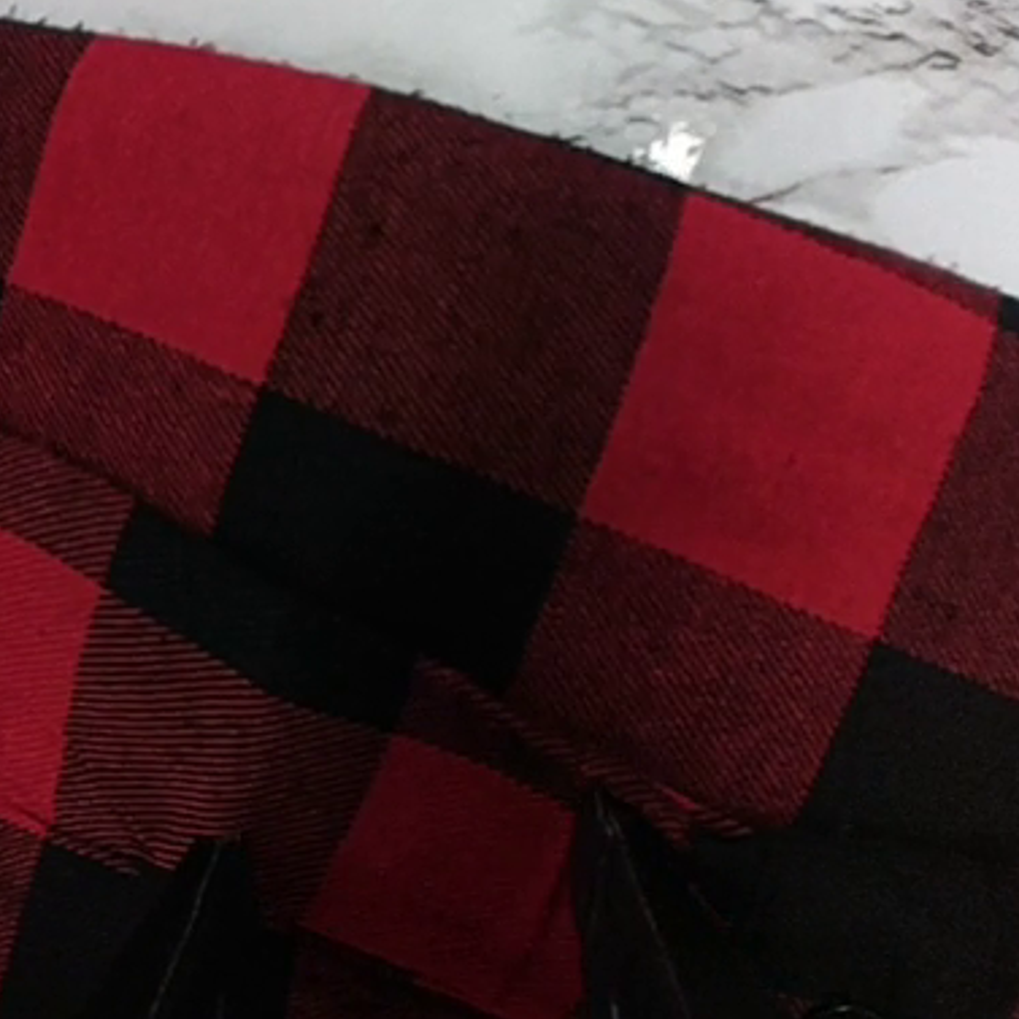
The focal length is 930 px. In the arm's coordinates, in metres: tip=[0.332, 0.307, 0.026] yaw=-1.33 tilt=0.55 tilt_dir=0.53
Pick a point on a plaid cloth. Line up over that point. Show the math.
Plaid cloth: pixel (104, 452)
Going straight down, the gripper lands at: (410, 858)
Gap right in the image ≈ -0.037 m
Gap up in the image ≈ 0.048 m
Image right, in the arm's axes = (cos(yaw), sin(yaw)) = (cos(-1.33), sin(-1.33)) = (0.238, -0.971)
Image up, in the arm's axes = (-sin(yaw), cos(yaw)) = (0.971, 0.238)
Move = gap right × image right + gap up × image up = -0.037 × (0.238, -0.971) + 0.048 × (0.971, 0.238) = (0.038, 0.047) m
Target = tip + move = (0.332, 0.307) + (0.038, 0.047) = (0.370, 0.354) m
Distance to move = √(0.038² + 0.047²) = 0.060 m
Lined up before moving (within 0.02 m)? 0.060 ≥ 0.02, so no
